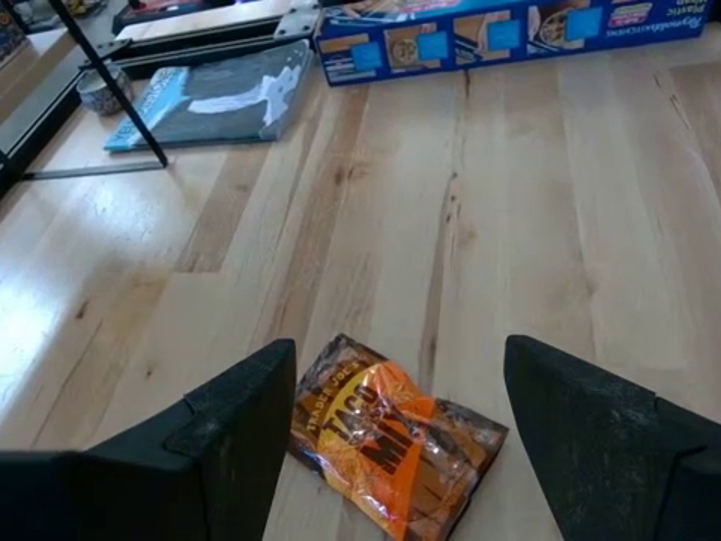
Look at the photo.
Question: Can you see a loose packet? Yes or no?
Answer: Yes.

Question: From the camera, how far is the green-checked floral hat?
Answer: Not in view.

